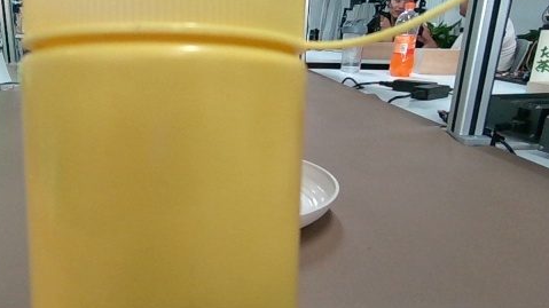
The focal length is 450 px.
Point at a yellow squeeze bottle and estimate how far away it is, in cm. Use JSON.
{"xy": [167, 178], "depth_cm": 7.5}
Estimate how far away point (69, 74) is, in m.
0.07
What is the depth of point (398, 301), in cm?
27.0
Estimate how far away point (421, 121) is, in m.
0.78
